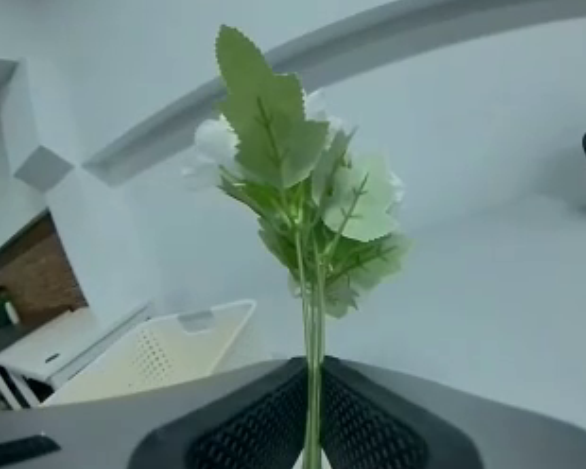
Compute the norm of the vector from the spot at pixel (x=114, y=112) to the spot at pixel (x=157, y=184). Use metres. 0.386
How far does the spot at pixel (x=84, y=159) lie from the point of view of this shot? Use metres. 1.231
How far does the camera sit from the spot at pixel (x=114, y=112)? Use metres. 1.111
Range to the spot at pixel (x=409, y=216)? Use metres. 1.017
Taking depth into account, what's the distance between the spot at pixel (x=84, y=159) and the spot at pixel (x=409, y=216)? Use metres. 1.523
Need depth of the spot at pixel (x=507, y=318) from the camera. Use metres. 0.352
